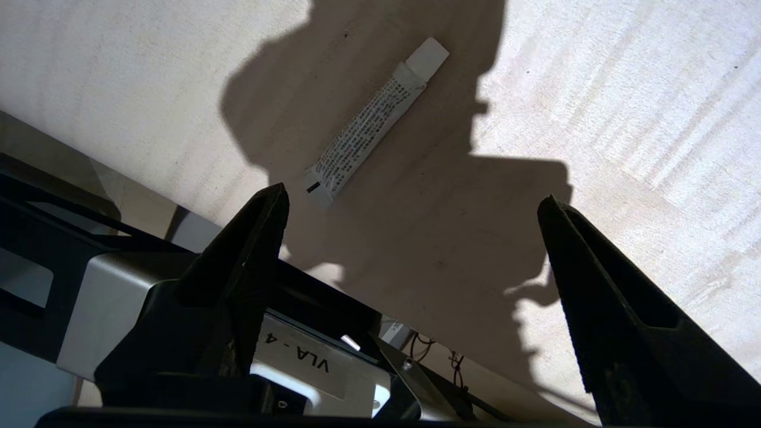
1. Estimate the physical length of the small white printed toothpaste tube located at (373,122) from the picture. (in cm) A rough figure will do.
Approx. 8 cm
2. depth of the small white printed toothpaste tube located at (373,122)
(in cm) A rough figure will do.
Approx. 14 cm
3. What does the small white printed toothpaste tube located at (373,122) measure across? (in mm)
Approx. 12 mm
